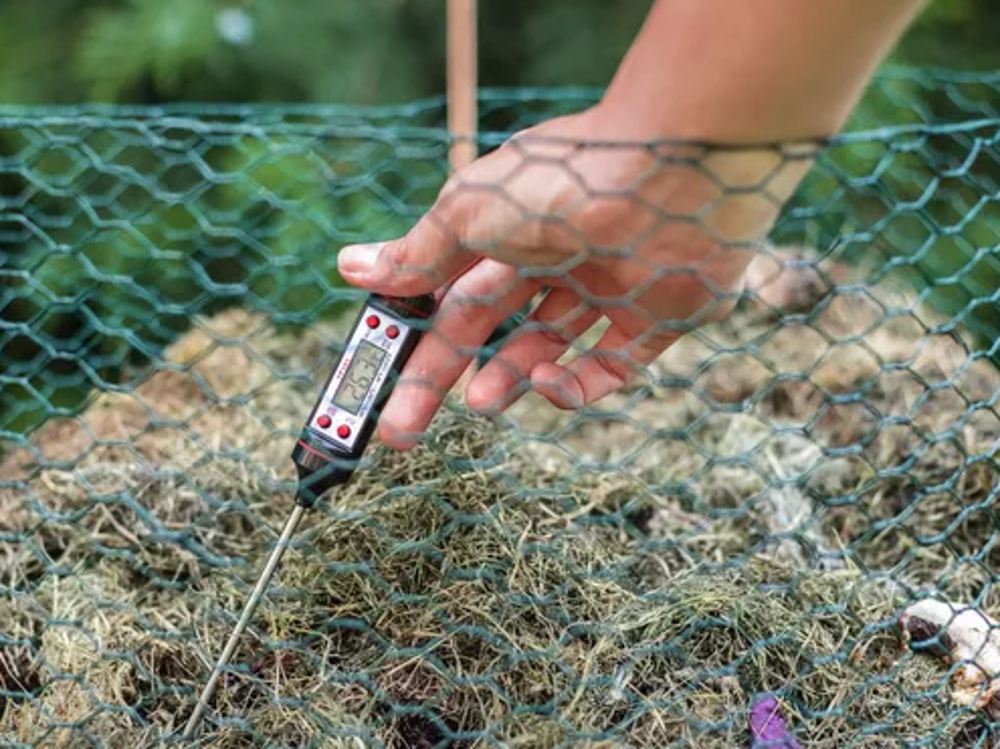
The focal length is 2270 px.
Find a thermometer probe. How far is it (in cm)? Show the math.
Location: (336, 433)
Opposite edges: (186, 731), (405, 299)
Apparent size = √((405 - 186)² + (731 - 299)²) = 484 px
Real size ≈ 17.7 cm
Depth = focal length × real size / apparent size = 2270 × 17.7 / 484 = 83.0 cm
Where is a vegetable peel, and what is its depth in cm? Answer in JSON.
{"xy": [982, 669], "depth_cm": 85.8}
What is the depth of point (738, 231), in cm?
74.3
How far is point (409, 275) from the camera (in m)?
0.799
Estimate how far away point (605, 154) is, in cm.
73.8
